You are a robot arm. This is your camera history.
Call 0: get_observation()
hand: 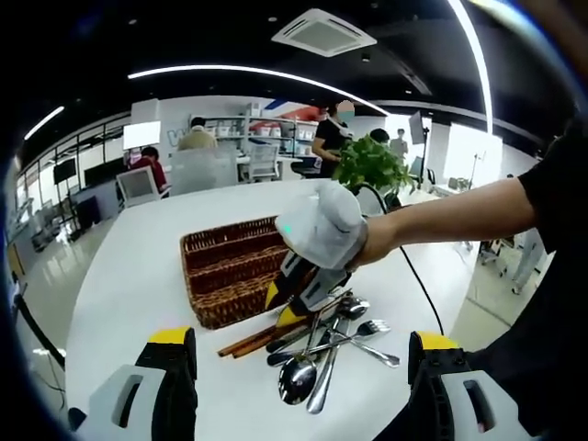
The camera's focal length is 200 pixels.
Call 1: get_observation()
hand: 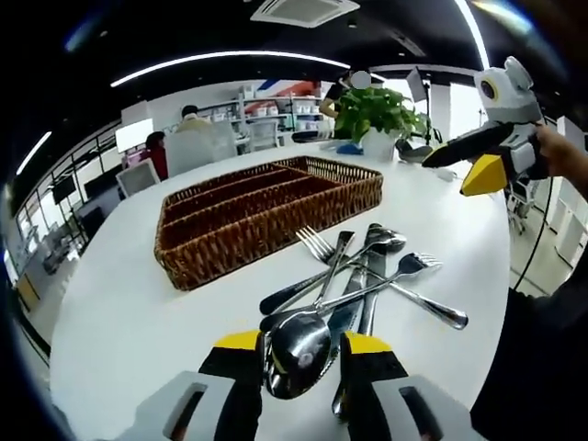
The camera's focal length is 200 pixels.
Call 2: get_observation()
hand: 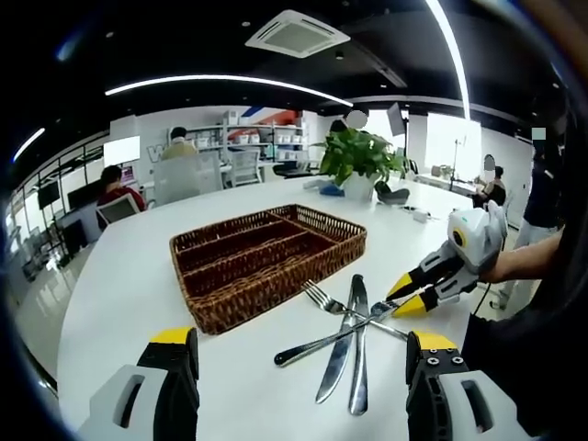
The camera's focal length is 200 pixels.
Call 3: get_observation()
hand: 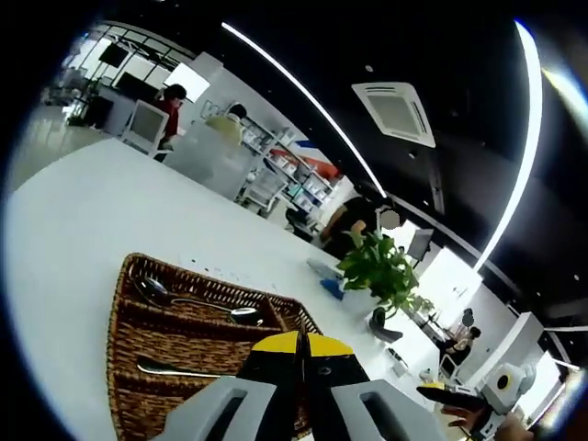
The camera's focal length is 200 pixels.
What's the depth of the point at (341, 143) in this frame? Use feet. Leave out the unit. 14.2
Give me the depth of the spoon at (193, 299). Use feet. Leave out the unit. 0.8
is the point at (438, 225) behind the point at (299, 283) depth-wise yes
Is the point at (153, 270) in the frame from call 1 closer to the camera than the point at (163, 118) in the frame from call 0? yes
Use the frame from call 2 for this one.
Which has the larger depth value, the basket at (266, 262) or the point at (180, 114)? point at (180, 114)
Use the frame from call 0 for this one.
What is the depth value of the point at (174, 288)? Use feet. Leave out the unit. 1.0
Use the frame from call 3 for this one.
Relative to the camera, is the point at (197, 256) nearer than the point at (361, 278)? yes
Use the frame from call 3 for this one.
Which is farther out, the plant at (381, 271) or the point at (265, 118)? point at (265, 118)
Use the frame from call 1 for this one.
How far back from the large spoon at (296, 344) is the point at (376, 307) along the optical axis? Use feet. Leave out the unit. 0.1
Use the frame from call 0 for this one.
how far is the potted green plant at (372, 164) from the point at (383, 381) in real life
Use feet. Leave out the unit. 2.3
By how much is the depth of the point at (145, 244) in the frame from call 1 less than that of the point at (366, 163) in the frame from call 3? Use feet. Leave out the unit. 12.7
